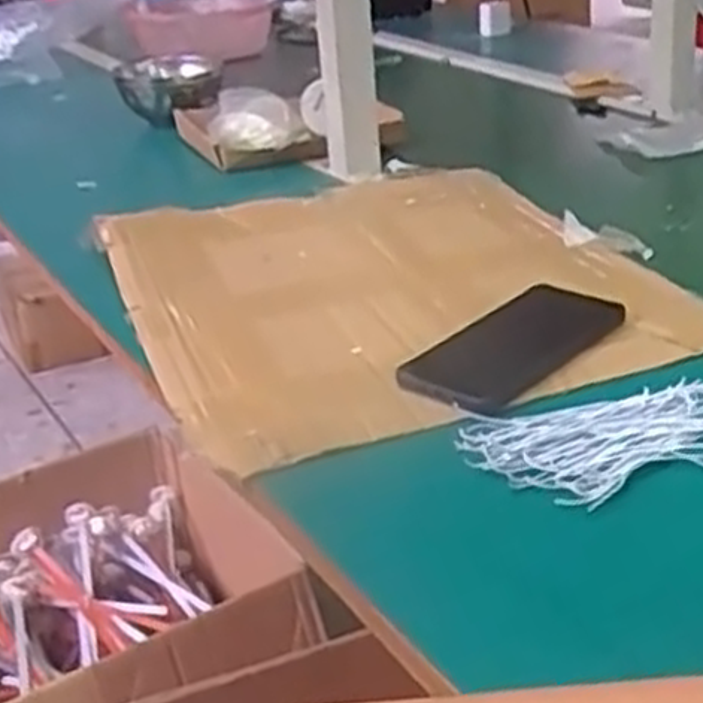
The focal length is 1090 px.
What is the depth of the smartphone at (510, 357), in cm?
72.2
